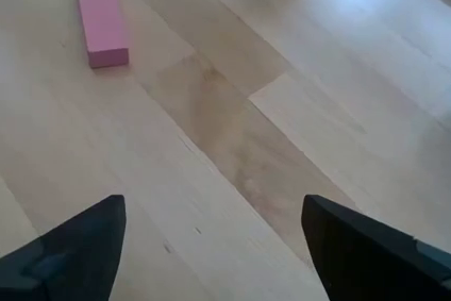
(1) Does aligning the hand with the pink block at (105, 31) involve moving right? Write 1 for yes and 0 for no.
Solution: 0
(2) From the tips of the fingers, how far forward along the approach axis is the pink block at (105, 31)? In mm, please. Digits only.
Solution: 129
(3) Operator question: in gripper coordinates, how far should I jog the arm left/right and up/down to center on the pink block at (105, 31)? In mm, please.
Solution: left: 60, then up: 53
